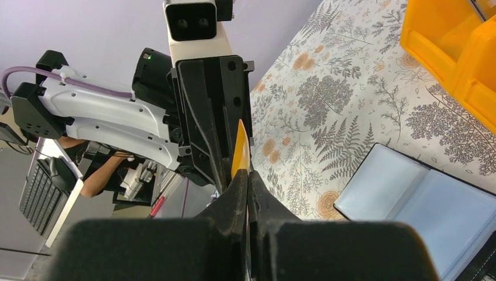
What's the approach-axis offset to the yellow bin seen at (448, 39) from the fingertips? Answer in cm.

22.3

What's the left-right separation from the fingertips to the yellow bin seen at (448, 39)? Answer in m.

right: 0.252

